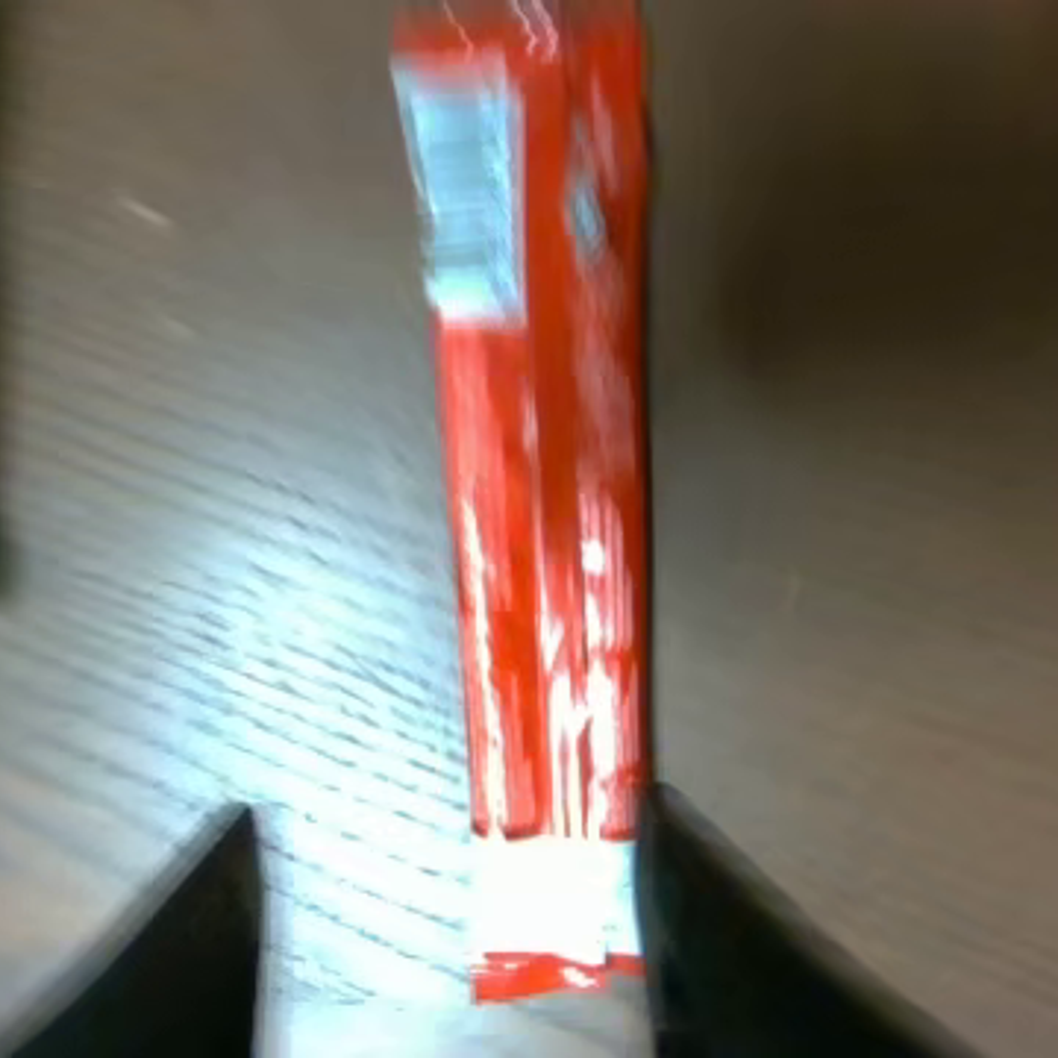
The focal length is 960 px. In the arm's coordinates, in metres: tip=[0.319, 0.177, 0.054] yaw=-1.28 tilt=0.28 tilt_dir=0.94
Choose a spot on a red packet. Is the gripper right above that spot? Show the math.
Red packet: at (515, 72)
Where the gripper would land: (493, 667)
Offset right in the image ~ 0.002 m
Offset up in the image ~ 0.087 m
Image right, in the arm's axes = (cos(yaw), sin(yaw)) = (cos(-1.28), sin(-1.28)) = (0.287, -0.958)
Image up, in the arm's axes = (-sin(yaw), cos(yaw)) = (0.958, 0.287)
Move = offset right * image right + offset up * image up = 0.002 * (0.287, -0.958) + 0.087 * (0.958, 0.287) = (0.084, 0.023) m
Goal = tip + move = (0.319, 0.177) + (0.084, 0.023) = (0.403, 0.200) m
Distance to move = sqrt(0.084**2 + 0.023**2) = 0.087 m
Lined up (within 0.02 m)? 0.087 >= 0.02, so no
